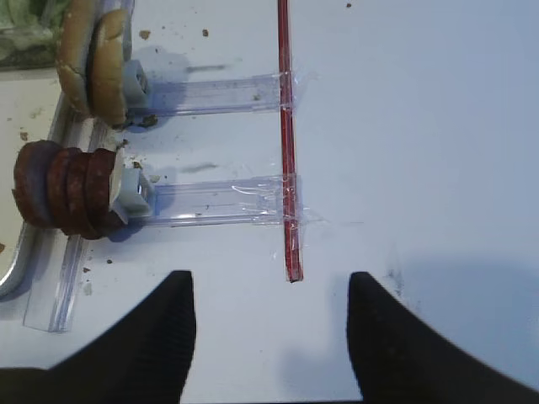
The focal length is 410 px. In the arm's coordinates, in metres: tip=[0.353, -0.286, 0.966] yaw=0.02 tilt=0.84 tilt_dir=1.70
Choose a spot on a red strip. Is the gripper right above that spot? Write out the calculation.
Red strip: pixel (292, 247)
Where the gripper would land: (299, 353)
Offset right in the picture ≈ -0.004 m
Offset up in the picture ≈ 0.073 m
Picture right, in the arm's axes = (cos(yaw), sin(yaw)) = (cos(0.02), sin(0.02)) = (1.000, 0.020)
Picture up, in the arm's axes = (-sin(yaw), cos(yaw)) = (-0.020, 1.000)
Move = offset right × picture right + offset up × picture up = -0.004 × (1.000, 0.020) + 0.073 × (-0.020, 1.000) = (-0.005, 0.073) m
New position = tip + move = (0.353, -0.286) + (-0.005, 0.073) = (0.348, -0.213) m
Distance to move = √((-0.005)² + 0.073²) = 0.073 m
Lined up (within 0.02 m)? 0.073 ≥ 0.02, so no
